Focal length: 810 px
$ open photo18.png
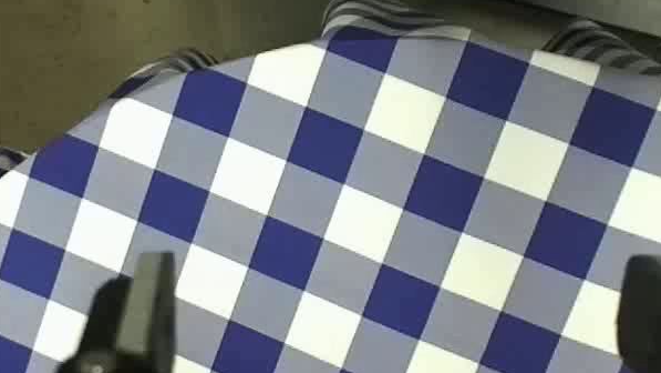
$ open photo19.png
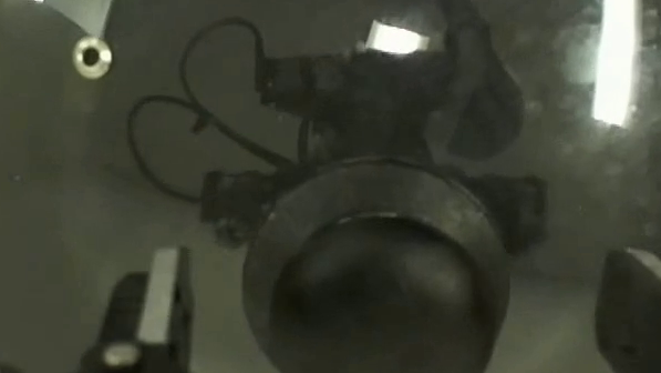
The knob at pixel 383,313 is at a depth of 17 centimetres.
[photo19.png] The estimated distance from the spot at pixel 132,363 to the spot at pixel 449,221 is 8 centimetres.
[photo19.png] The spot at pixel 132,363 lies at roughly 11 centimetres from the camera.
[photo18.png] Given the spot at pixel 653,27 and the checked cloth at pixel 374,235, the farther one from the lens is the spot at pixel 653,27.
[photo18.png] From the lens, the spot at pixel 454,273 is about 58 centimetres away.
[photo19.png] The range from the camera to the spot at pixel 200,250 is 21 centimetres.
